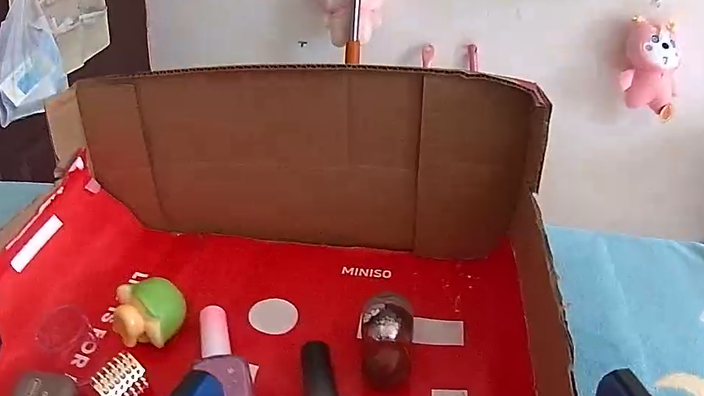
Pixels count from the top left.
The photo shows the cardboard box at column 544, row 248, relative to the teal cloth at column 664, row 324, on the left.
The way the cardboard box at column 544, row 248 must go, vertically in the frame, to land at the studded gold cylinder is down.
depth from camera, the teal cloth at column 664, row 324 vs the studded gold cylinder: farther
Since the dark red bottle at column 386, row 348 won't move, the studded gold cylinder must go to the right in the image to meet it.
The green-and-yellow toy at column 152, row 310 is offset from the lilac polish bottle at column 224, row 365, in the camera's directions, by 5.2 cm left, 2.4 cm up and 1.4 cm forward.
In image terms, the vertical direction the cardboard box at column 544, row 248 must move to reach the dark red bottle at column 386, row 348 is down.
